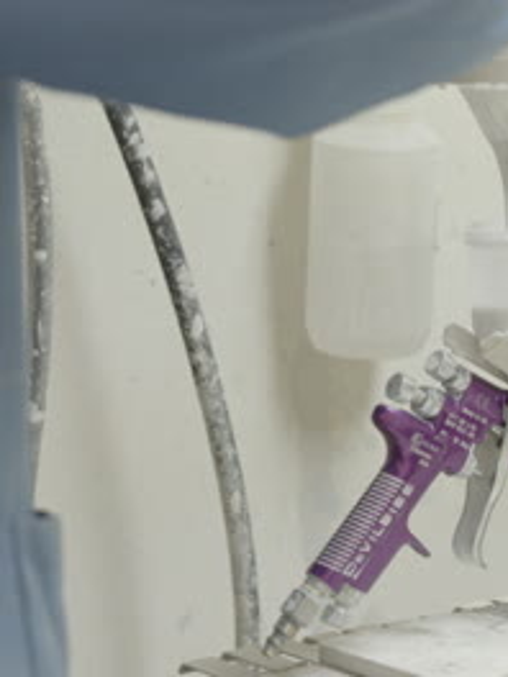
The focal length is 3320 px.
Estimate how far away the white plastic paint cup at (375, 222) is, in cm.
232.2
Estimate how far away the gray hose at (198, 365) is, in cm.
223.9
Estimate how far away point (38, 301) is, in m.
2.15
